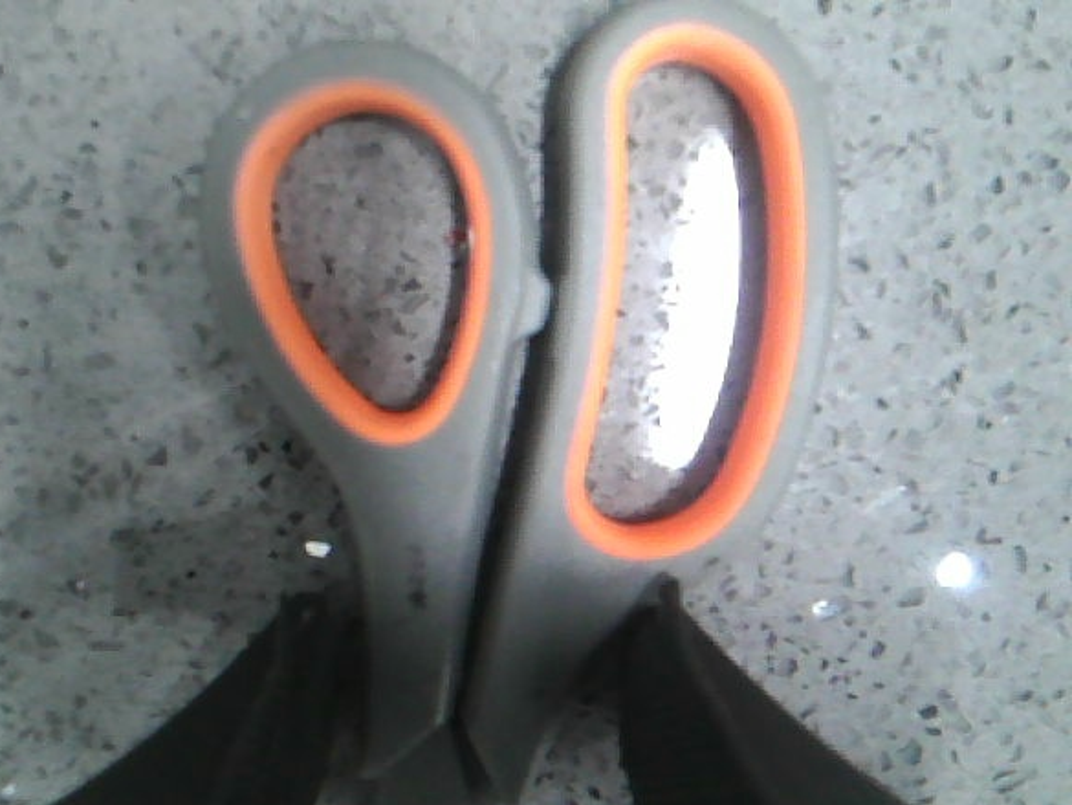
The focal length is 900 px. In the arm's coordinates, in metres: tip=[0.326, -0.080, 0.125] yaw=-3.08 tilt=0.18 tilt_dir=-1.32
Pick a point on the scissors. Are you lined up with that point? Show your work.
Scissors: at (471, 576)
Where the gripper would land: (483, 658)
Error right in the picture: about -0.002 m
Error up in the picture: about 0.010 m
Picture right, in the arm's axes = (cos(yaw), sin(yaw)) = (cos(-3.08), sin(-3.08)) = (-0.998, -0.062)
Picture up, in the arm's axes = (-sin(yaw), cos(yaw)) = (0.062, -0.998)
Move = error right * picture right + error up * picture up = -0.002 * (-0.998, -0.062) + 0.010 * (0.062, -0.998) = (0.003, -0.010) m
Target = tip + move = (0.326, -0.080) + (0.003, -0.010) = (0.329, -0.090) m
Length of the move = sqrt(0.003^2 + (-0.010)^2) = 0.010 m
Lined up (within 0.02 m)? 0.010 < 0.02, so yes
